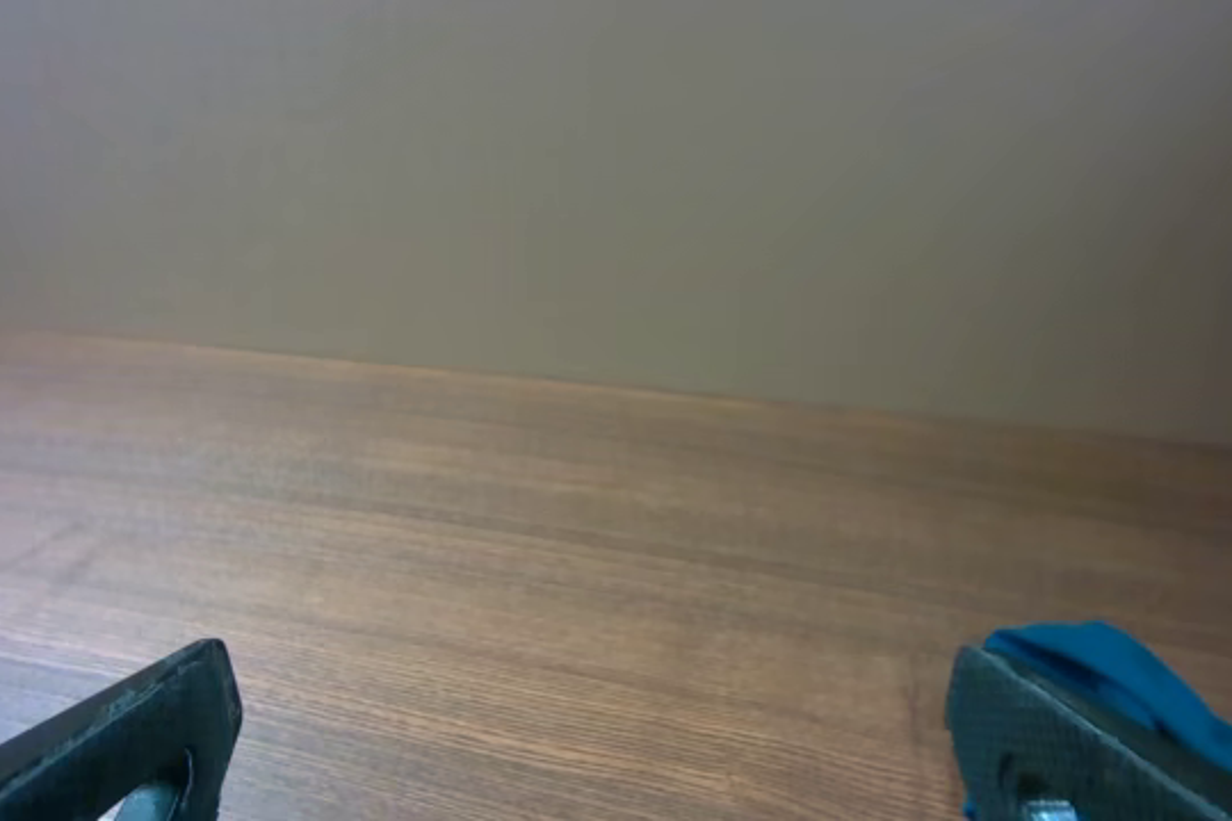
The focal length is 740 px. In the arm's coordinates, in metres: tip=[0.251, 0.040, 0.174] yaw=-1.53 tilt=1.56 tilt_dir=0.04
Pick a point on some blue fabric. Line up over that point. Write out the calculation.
Blue fabric: pixel (1089, 657)
Where the gripper would land: below the image
Offset right in the image ≈ 0.212 m
Offset up in the image ≈ 0.174 m
Image right, in the arm's axes = (cos(yaw), sin(yaw)) = (cos(-1.53), sin(-1.53)) = (0.041, -0.999)
Image up, in the arm's axes = (-sin(yaw), cos(yaw)) = (0.999, 0.041)
Move = offset right × image right + offset up × image up = 0.212 × (0.041, -0.999) + 0.174 × (0.999, 0.041) = (0.183, -0.205) m
Target = tip + move = (0.251, 0.040) + (0.183, -0.205) = (0.434, -0.165) m
Length of the move = √(0.183² + (-0.205)²) = 0.275 m
Already lined up (within 0.02 m)? 0.275 ≥ 0.02, so no
